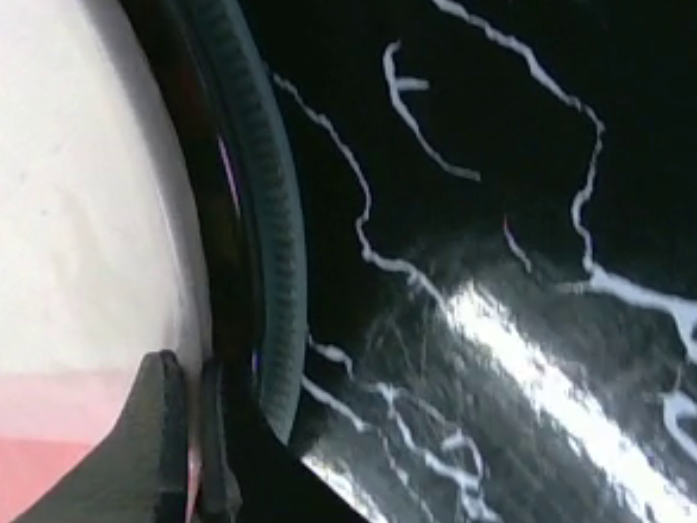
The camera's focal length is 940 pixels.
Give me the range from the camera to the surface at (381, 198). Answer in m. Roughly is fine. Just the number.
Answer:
0.18
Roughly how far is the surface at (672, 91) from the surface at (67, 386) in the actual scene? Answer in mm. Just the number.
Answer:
119
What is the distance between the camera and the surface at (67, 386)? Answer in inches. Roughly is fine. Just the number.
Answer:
7
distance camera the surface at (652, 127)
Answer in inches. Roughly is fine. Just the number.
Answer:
6
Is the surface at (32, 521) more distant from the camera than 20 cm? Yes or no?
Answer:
No.
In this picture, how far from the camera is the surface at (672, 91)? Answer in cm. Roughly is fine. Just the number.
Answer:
15
